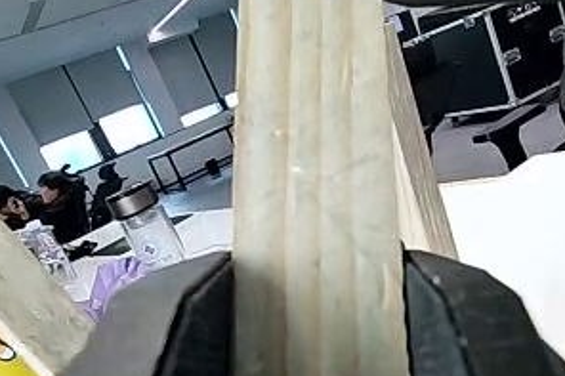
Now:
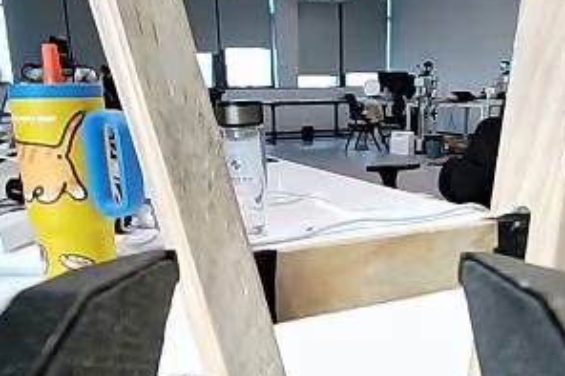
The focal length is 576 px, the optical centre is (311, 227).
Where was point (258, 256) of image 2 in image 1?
moved
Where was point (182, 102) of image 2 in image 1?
[49, 318]
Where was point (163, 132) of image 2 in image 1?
[43, 352]
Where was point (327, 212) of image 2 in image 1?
hidden
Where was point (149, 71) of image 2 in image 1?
[8, 308]
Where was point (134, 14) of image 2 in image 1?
out of view
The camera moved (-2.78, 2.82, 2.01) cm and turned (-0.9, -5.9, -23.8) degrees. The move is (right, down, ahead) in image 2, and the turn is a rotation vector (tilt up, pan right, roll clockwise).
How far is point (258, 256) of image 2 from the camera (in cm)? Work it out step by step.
Same point in image 1: it moved, so can't triangulate
Depth by eye ≈ 18.4 cm
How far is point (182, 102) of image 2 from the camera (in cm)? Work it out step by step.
Same point in image 1: (49, 318)
Lens distortion: small
With the camera's turn undone = (49, 318) rotated by (0.9, 5.9, 23.8) degrees = (105, 209)
Disparity in y = 209 − 102 = 107 px
Pixels from centre = 209 − 227 = -18 px
Depth = (focal length × move down − pixels from centre × move ahead) / disparity = (576 × 2.82 − (-18) × 2.01) / 107 = (1624.32 − (-36.18)) / 107 = 1660.5 / 107 = 15.5 cm
